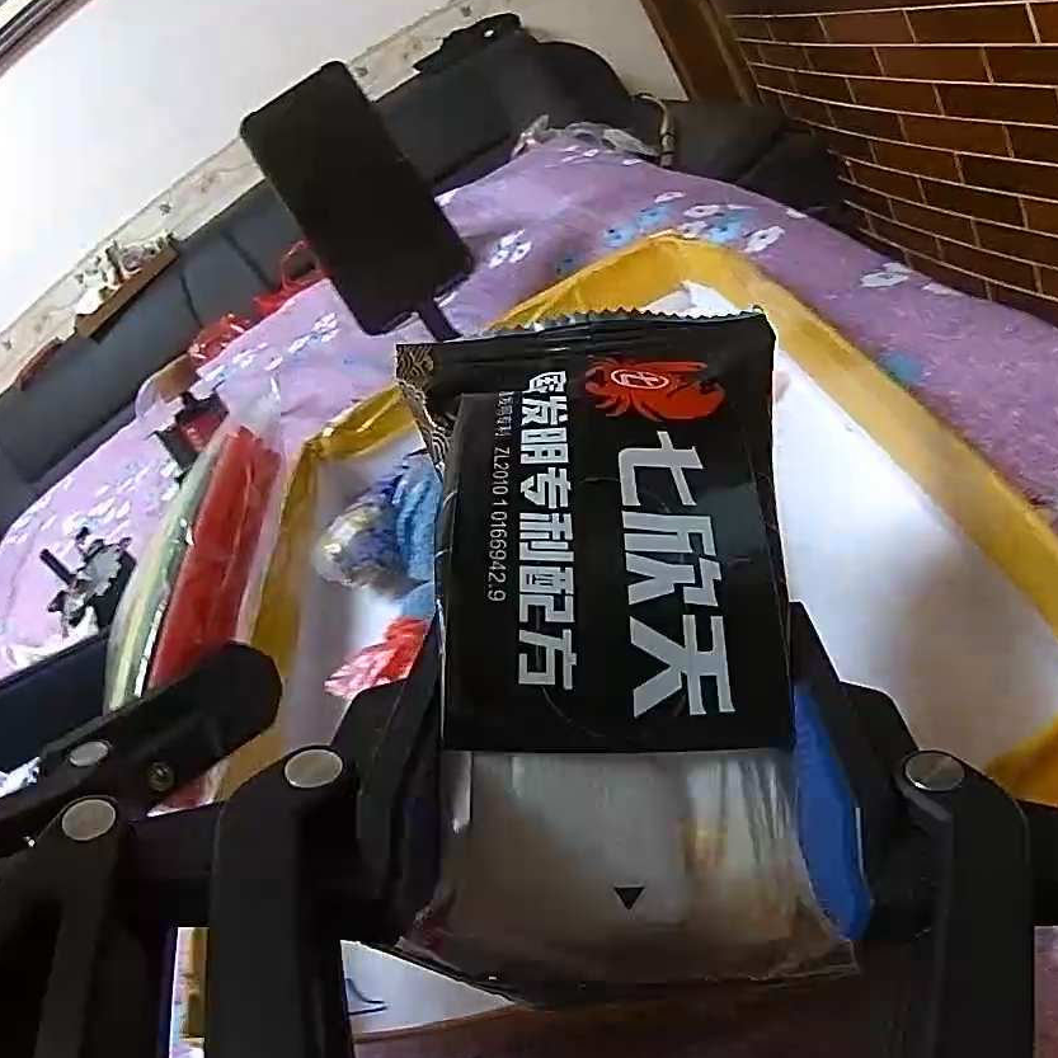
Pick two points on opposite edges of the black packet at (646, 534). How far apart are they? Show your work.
Actual span ≈ 5.0 cm
Edge pixels: (439, 547), (778, 527)
Span in the image = sqrt((778 - 439)^2 + (547 - 527)^2) = 340 px
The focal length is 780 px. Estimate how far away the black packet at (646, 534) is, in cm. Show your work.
Depth = focal length * actual span / span in the image = 780 * 5.0 / 340 = 11.5 cm
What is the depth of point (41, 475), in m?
1.508
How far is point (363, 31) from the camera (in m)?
1.673
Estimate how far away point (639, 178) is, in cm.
55.8
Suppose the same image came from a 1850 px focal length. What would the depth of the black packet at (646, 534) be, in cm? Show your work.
Depth = focal length * actual span / span in the image = 1850 * 5.0 / 340 = 27.2 cm
